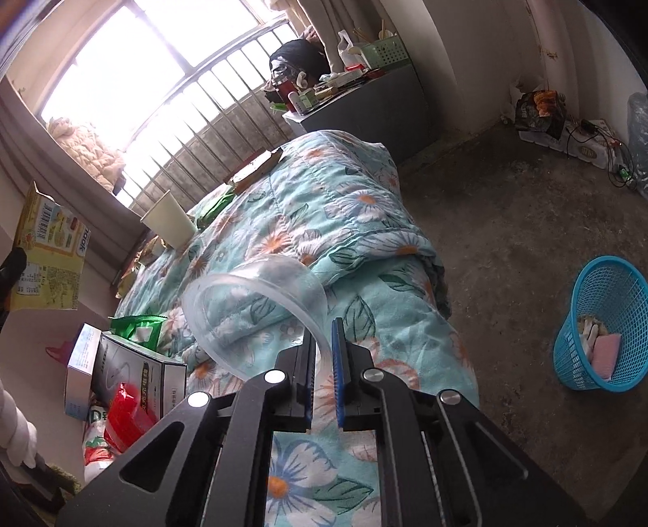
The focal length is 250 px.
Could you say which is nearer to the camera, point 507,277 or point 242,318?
point 242,318

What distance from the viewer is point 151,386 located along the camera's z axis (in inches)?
5.94

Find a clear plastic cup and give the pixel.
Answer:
(259, 300)

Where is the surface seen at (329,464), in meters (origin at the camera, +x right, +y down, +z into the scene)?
(0.005, 0.102, 0.101)

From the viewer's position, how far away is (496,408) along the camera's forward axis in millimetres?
383

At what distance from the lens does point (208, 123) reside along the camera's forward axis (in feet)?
5.732

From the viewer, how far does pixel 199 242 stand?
315mm

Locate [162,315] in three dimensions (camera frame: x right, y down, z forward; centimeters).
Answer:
(-20.7, 6.3, 27.6)

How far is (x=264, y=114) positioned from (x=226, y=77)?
1.640 ft

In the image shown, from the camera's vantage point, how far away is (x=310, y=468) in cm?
10.4

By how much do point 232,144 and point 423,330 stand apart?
2.312 meters

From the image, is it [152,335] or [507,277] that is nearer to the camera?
[152,335]

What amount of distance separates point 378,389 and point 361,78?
1088mm

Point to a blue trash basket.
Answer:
[599,328]

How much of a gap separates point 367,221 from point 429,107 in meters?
1.182

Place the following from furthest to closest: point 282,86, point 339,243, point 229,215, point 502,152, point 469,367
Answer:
point 282,86 > point 502,152 > point 229,215 > point 339,243 > point 469,367

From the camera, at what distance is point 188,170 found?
196.8 centimetres

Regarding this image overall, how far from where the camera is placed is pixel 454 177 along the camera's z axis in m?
0.819

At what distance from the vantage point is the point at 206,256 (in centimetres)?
27.8
